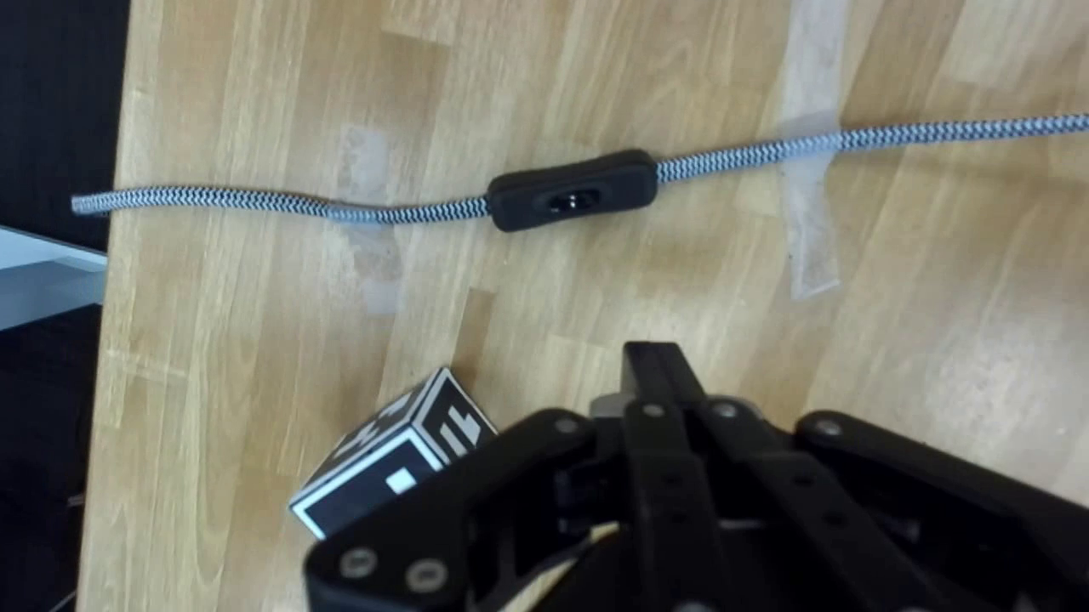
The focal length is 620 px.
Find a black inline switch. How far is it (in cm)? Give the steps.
Pixel: (607, 184)
Endpoints: (490, 207), (655, 174)
Span in pixels = sqrt((655 - 490)**2 + (207 - 174)**2) = 168 px
Actual span ~ 5.6 cm
Depth = focal length * actual span / span in pixels = 620 * 5.6 / 168 = 20.7 cm
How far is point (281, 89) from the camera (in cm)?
22.3
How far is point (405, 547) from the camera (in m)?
0.088
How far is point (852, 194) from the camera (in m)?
0.221
